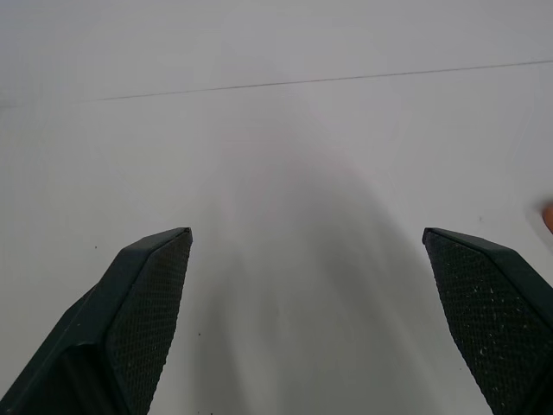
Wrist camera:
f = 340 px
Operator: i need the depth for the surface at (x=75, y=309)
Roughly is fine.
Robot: 0.06 m, roughly.
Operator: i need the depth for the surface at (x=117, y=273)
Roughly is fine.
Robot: 0.07 m, roughly.
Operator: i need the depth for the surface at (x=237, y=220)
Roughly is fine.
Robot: 0.18 m, roughly.
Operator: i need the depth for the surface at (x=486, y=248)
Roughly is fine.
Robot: 0.08 m, roughly.
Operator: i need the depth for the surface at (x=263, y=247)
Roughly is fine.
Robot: 0.17 m, roughly.
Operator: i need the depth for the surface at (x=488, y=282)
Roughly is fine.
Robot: 0.07 m, roughly.
